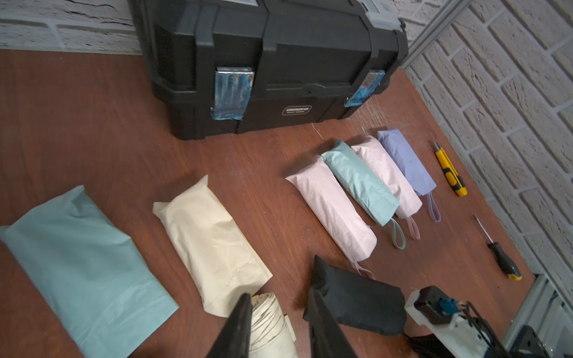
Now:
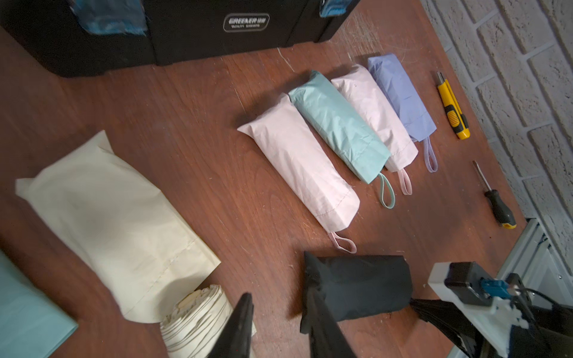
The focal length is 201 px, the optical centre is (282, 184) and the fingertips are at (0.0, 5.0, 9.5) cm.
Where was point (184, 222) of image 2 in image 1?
[248, 242]
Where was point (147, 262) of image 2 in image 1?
[222, 269]
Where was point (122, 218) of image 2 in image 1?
[211, 235]
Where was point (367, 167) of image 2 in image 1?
[381, 213]
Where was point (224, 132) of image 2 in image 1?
[275, 180]
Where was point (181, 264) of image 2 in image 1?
[244, 274]
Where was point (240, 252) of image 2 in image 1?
[284, 271]
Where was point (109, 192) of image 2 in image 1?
[205, 215]
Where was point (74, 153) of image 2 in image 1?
[192, 187]
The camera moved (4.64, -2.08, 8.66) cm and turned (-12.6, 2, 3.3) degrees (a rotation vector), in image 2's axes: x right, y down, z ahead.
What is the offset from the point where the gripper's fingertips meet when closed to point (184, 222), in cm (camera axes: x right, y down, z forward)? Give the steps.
In image 1: (248, 242)
Lens distortion: small
Corrected for the turn = (248, 242) rotated by (12.6, -2, -3.3) degrees = (244, 198)
Shift in x = 244 − 184 = 60 px
Pixels from centre = 244 − 282 = -38 px
Depth = (focal length × move right − pixels from centre × move ahead) ÷ shift = (201 × 4.64 − (-38) × 8.66) ÷ 60 = (932.64 − (-329.08)) ÷ 60 = 1261.72 ÷ 60 = 21.0 cm
Right of the camera ≈ -10.2 cm
Down from the camera ≈ 3.7 cm
From the fingertips = (right, down, depth) − fingertips = (-10.2, 3.7, 21.0) − (0.0, 5.0, 9.5) = (-10.2, -1.3, 11.5) cm
Between the fingers? no
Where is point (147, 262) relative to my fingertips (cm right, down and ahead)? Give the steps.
In image 1: (222, 269)
Lens distortion: small
Corrected for the turn = (222, 269) rotated by (12.6, -2, -3.3) degrees = (222, 224)
Shift in x = 222 − 147 = 75 px
Pixels from centre = 222 − 282 = -60 px
Depth = (focal length × move right − pixels from centre × move ahead) ÷ shift = (201 × 4.64 − (-60) × 8.66) ÷ 75 = (932.64 − (-519.6)) ÷ 75 = 1452.24 ÷ 75 = 19.4 cm
Right of the camera ≈ -13.1 cm
Down from the camera ≈ 7.0 cm
From the fingertips = (right, down, depth) − fingertips = (-13.1, 7.0, 19.4) − (0.0, 5.0, 9.5) = (-13.1, 2.0, 9.9) cm
Between the fingers? no
